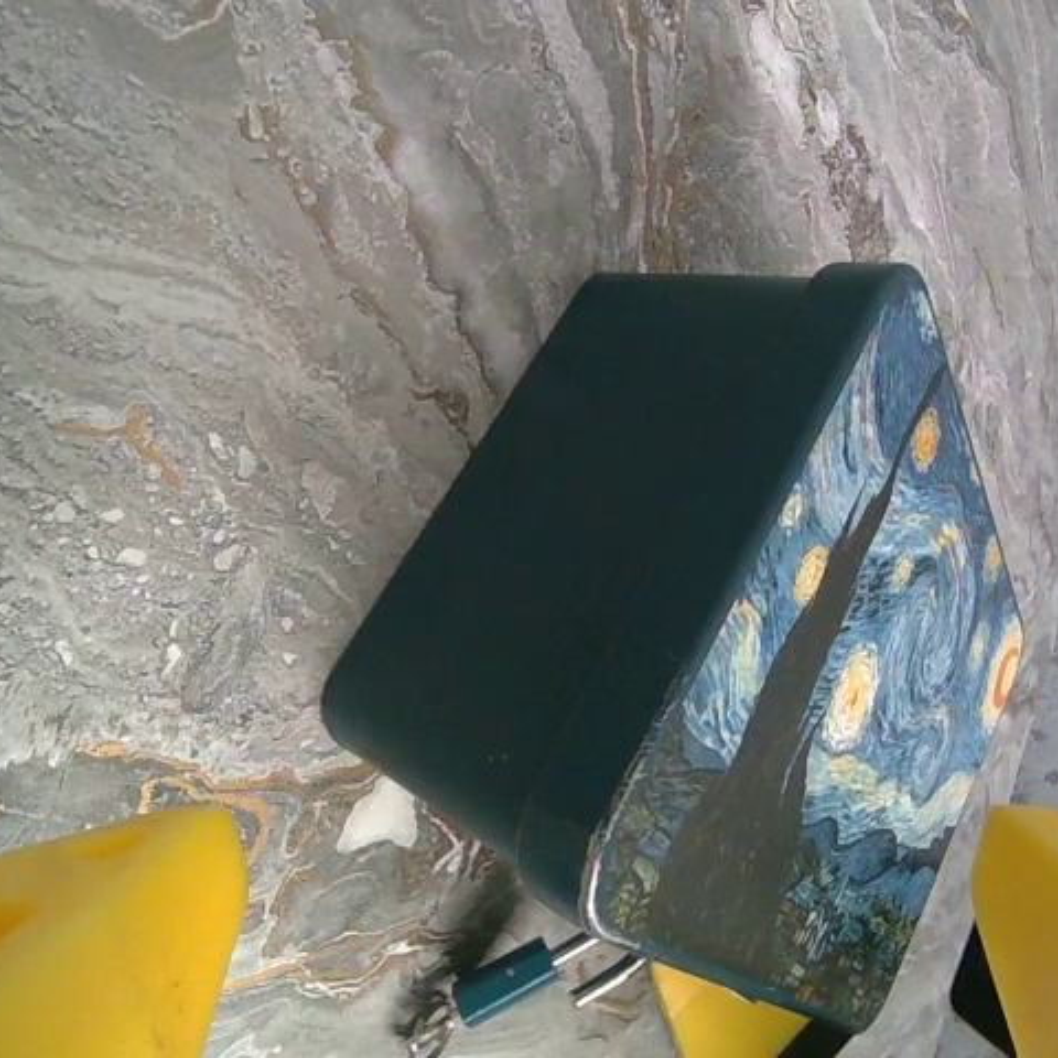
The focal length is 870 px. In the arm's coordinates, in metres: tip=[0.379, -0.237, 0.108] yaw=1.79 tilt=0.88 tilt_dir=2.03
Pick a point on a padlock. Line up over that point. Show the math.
Padlock: at (503, 986)
Spot straight below the gripper: (209, 643)
Offset right in the picture ≈ 0.057 m
Offset up in the picture ≈ -0.108 m
Picture right, in the arm's axes = (cos(yaw), sin(yaw)) = (cos(1.79), sin(1.79)) = (-0.217, 0.976)
Picture up, in the arm's axes = (-sin(yaw), cos(yaw)) = (-0.976, -0.217)
Move = offset right × picture right + offset up × picture up = 0.057 × (-0.217, 0.976) + (-0.108) × (-0.976, -0.217) = (0.093, 0.079) m
Goal = tip + move = (0.379, -0.237) + (0.093, 0.079) = (0.472, -0.158) m
Length of the move = √(0.093² + 0.079²) = 0.122 m
Lined up before moving (within 0.02 m)? 0.122 ≥ 0.02, so no
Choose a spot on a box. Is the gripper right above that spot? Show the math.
Box: at (607, 640)
Spot straight below the gripper: (209, 643)
Offset right in the picture ≈ 0.040 m
Offset up in the picture ≈ 0.003 m
Picture right, in the arm's axes = (cos(yaw), sin(yaw)) = (cos(1.79), sin(1.79)) = (-0.217, 0.976)
Picture up, in the arm's axes = (-sin(yaw), cos(yaw)) = (-0.976, -0.217)
Move = offset right × picture right + offset up × picture up = 0.040 × (-0.217, 0.976) + 0.003 × (-0.976, -0.217) = (-0.012, 0.038) m
Goal = tip + move = (0.379, -0.237) + (-0.012, 0.038) = (0.367, -0.199) m
Length of the move = √((-0.012)² + 0.038²) = 0.040 m
Lined up (within 0.02 m)? 0.040 ≥ 0.02, so no
